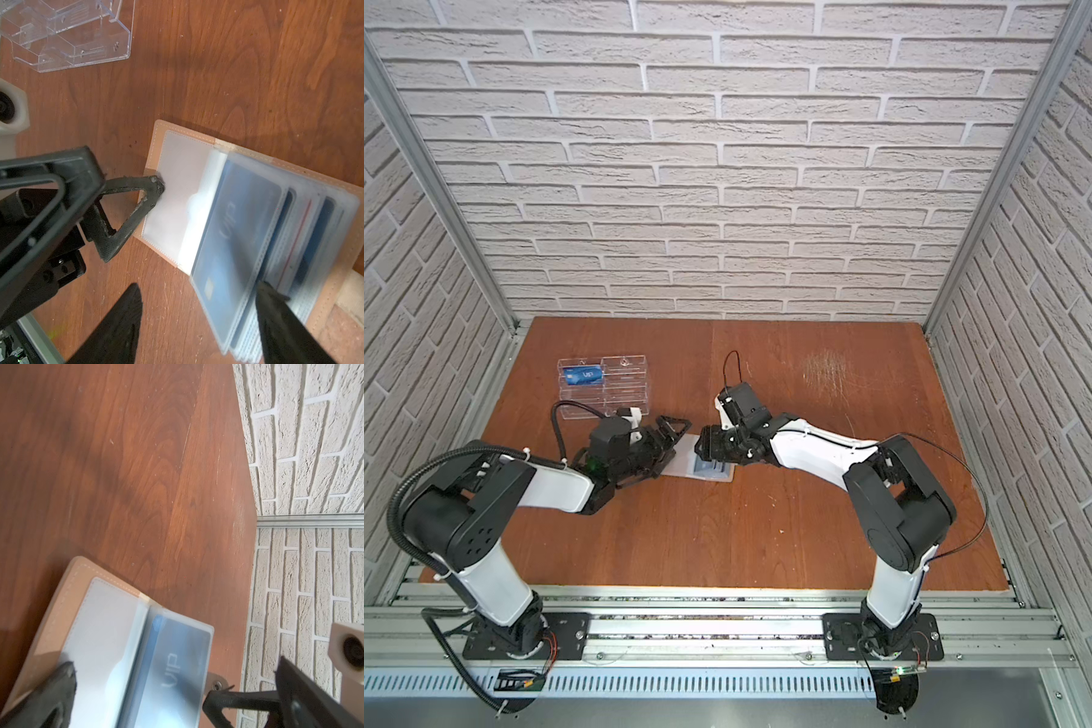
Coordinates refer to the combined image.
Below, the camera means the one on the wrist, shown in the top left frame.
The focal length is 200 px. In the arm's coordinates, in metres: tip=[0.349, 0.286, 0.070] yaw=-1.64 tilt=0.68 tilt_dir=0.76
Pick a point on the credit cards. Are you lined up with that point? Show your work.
Credit cards: pixel (240, 226)
Spot straight below the gripper: (225, 271)
Offset right in the image: about 0.006 m
Offset up in the image: about 0.024 m
Image right, in the arm's axes = (cos(yaw), sin(yaw)) = (cos(-1.64), sin(-1.64)) = (-0.069, -0.998)
Image up, in the arm's axes = (-sin(yaw), cos(yaw)) = (0.998, -0.069)
Move = offset right * image right + offset up * image up = 0.006 * (-0.069, -0.998) + 0.024 * (0.998, -0.069) = (0.024, -0.008) m
New position = tip + move = (0.349, 0.286) + (0.024, -0.008) = (0.373, 0.278) m
Distance to move = sqrt(0.024^2 + (-0.008)^2) = 0.025 m
Lined up (within 0.02 m)? 0.025 >= 0.02, so no
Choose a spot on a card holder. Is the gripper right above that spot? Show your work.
Card holder: pixel (183, 176)
Spot straight below the gripper: (225, 271)
Offset right in the image: about -0.050 m
Offset up in the image: about 0.051 m
Image right, in the arm's axes = (cos(yaw), sin(yaw)) = (cos(-1.64), sin(-1.64)) = (-0.069, -0.998)
Image up, in the arm's axes = (-sin(yaw), cos(yaw)) = (0.998, -0.069)
Move = offset right * image right + offset up * image up = -0.050 * (-0.069, -0.998) + 0.051 * (0.998, -0.069) = (0.054, 0.046) m
New position = tip + move = (0.349, 0.286) + (0.054, 0.046) = (0.403, 0.332) m
Distance to move = sqrt(0.054^2 + 0.046^2) = 0.071 m
Lined up (within 0.02 m)? 0.071 >= 0.02, so no
